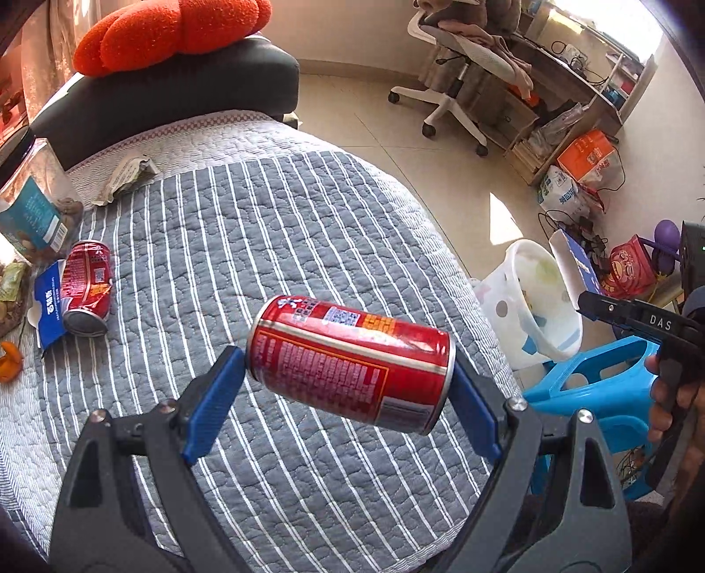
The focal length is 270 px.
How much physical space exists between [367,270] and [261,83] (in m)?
0.361

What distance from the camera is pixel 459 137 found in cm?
116.0

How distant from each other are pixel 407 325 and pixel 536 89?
1876mm

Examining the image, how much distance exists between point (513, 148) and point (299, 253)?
60.00 inches

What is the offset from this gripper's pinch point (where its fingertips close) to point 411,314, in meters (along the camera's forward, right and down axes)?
(0.142, 0.074, 0.003)

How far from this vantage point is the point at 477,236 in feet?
2.592

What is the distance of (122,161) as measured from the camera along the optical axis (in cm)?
23.7

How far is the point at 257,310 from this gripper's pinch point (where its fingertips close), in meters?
0.130

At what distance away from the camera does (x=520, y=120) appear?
49.59 inches

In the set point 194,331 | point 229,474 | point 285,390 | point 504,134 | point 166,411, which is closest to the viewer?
point 166,411

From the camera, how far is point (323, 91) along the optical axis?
107.3cm

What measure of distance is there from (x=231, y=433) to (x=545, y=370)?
0.832m

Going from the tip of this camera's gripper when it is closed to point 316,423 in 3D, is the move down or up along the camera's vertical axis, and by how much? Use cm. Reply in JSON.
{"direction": "down", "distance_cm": 8.6}

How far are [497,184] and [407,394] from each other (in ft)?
4.036

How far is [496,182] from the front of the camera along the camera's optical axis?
3.361ft

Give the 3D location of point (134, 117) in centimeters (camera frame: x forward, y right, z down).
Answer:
(28.2, -33.0, -25.7)

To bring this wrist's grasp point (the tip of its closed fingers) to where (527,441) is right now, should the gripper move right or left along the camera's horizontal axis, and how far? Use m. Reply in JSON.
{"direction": "right", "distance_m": 0.052}

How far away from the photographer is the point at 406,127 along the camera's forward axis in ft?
3.439

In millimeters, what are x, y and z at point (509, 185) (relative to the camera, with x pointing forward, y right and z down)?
(1055, 802, -437)

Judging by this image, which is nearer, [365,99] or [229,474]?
[229,474]

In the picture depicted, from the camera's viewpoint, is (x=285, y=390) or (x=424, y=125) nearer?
(x=285, y=390)

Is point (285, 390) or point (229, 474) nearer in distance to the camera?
point (285, 390)

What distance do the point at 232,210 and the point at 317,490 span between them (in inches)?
11.37

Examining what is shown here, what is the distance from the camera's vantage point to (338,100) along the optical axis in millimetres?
1041

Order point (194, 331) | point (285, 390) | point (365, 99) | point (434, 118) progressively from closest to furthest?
point (285, 390), point (194, 331), point (434, 118), point (365, 99)

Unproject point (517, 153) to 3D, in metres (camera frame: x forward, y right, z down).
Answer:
(1.158, 0.985, -0.694)

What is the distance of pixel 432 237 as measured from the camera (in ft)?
1.083
